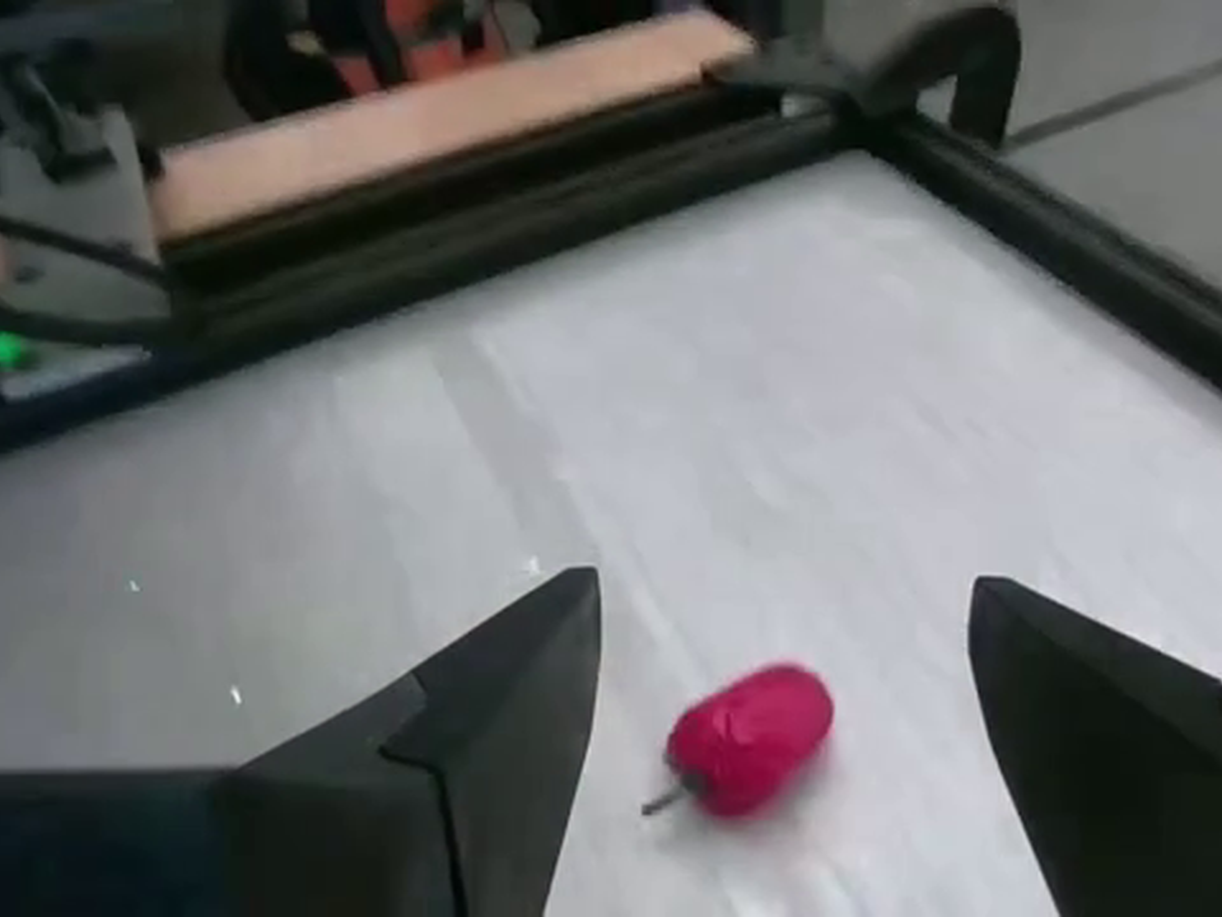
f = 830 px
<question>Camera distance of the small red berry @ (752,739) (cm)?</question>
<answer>17.5 cm</answer>
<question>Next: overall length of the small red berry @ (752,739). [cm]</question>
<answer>4.9 cm</answer>
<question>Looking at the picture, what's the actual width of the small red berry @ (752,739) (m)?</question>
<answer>0.027 m</answer>
